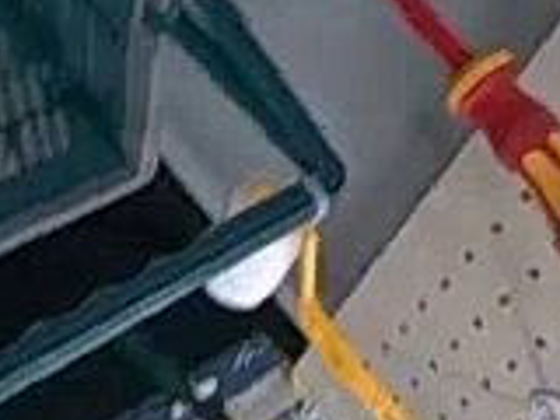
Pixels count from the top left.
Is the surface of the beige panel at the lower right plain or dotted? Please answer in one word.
Dotted
How far does the camera sit from the surface at (218, 131)? No need to be exact.
approx. 608 mm
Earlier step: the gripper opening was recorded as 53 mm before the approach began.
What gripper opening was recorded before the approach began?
The recorded gripper opening was 53 mm.
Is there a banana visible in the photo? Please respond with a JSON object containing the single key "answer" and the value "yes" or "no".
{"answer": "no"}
Depth-wise, how much farther is the surface at (442, 159) than the screwdriver at (547, 145)? No need to be exact.
approx. 200 mm
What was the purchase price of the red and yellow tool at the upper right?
Cannot be determined from the photo.
